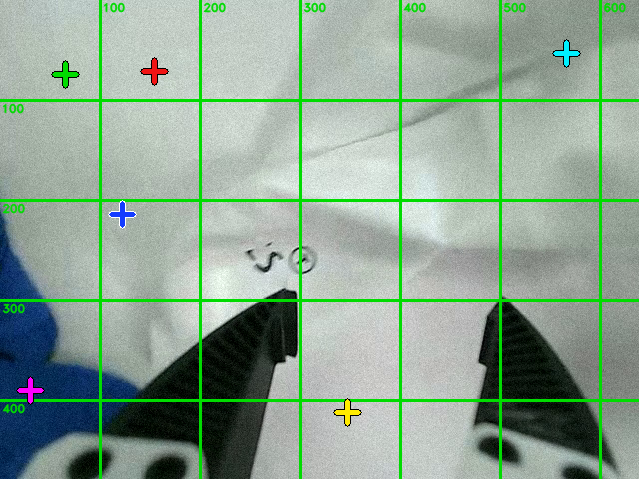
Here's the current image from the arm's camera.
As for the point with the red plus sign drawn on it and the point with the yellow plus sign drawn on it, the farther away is the point with the yellow plus sign drawn on it.
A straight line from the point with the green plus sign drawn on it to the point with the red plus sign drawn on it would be 0.038 metres long.
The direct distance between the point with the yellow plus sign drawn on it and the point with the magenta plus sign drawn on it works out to 0.152 metres.
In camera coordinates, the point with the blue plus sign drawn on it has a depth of 0.208 metres.
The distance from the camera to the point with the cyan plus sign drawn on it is 0.178 metres.
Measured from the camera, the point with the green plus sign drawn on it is 0.188 metres away.
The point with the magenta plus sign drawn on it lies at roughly 0.206 metres from the camera.
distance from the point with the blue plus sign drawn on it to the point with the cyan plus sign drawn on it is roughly 0.200 metres
